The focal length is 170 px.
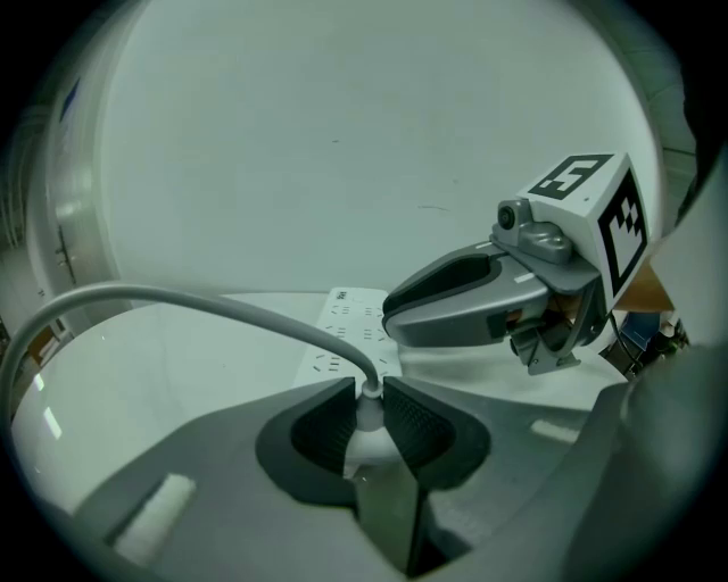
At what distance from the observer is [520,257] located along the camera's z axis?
87mm

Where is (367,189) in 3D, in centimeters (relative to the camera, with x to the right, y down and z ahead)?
(0.4, -15.6, 23.9)

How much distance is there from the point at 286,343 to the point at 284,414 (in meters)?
0.16

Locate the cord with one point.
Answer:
(204, 302)

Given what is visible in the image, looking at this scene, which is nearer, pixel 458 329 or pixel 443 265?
pixel 458 329

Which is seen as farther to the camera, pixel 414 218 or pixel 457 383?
pixel 414 218

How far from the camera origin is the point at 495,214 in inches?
10.45

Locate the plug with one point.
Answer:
(371,429)

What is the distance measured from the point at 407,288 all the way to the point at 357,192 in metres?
0.19

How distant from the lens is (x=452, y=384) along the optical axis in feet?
0.52

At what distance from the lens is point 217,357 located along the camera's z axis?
0.16 m

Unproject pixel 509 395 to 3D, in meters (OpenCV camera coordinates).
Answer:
(0.158, 0.115, 0.139)

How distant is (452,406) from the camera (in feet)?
0.20

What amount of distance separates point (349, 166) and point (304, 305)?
0.23 metres

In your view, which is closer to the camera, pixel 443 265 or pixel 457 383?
pixel 443 265

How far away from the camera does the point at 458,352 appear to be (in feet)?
0.64

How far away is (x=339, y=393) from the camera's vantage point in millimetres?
83

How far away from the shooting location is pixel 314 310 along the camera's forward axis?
26.7 cm

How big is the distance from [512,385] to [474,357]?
0.190 feet
